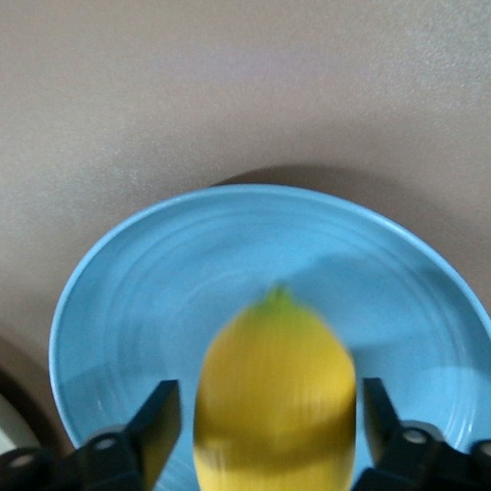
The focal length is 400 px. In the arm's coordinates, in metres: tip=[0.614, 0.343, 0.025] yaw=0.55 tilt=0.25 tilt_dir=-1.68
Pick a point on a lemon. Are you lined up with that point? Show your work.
Lemon: at (275, 399)
Spot straight below the gripper: (272, 391)
Gap right in the image ≈ 0.007 m
Gap up in the image ≈ 0.019 m (measured in the arm's xy plane; from this camera angle, the point appears below the landing spot)
Image right, in the arm's axes = (cos(yaw), sin(yaw)) = (cos(0.55), sin(0.55)) = (0.853, 0.523)
Image up, in the arm's axes = (-sin(yaw), cos(yaw)) = (-0.523, 0.853)
Move = gap right × image right + gap up × image up = 0.007 × (0.853, 0.523) + 0.019 × (-0.523, 0.853) = (-0.004, 0.020) m
New position = tip + move = (0.614, 0.343) + (-0.004, 0.020) = (0.610, 0.363) m
Distance to move = √((-0.004)² + 0.020²) = 0.02040 m
Lined up (within 0.02 m)? 0.02040 ≥ 0.02, so no
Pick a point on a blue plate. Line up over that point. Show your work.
Blue plate: at (173, 286)
Spot straight below the gripper: (272, 391)
Gap right in the image ≈ -0.053 m
Gap up in the image ≈ 0.032 m
Image right, in the arm's axes = (cos(yaw), sin(yaw)) = (cos(0.55), sin(0.55)) = (0.853, 0.523)
Image up, in the arm's axes = (-sin(yaw), cos(yaw)) = (-0.523, 0.853)
Move = gap right × image right + gap up × image up = -0.053 × (0.853, 0.523) + 0.032 × (-0.523, 0.853) = (-0.062, 0.000) m
New position = tip + move = (0.614, 0.343) + (-0.062, 0.000) = (0.552, 0.343) m
Distance to move = √((-0.062)² + 0.000²) = 0.062 m
Lined up before the move (within 0.02 m)? 0.062 ≥ 0.02, so no
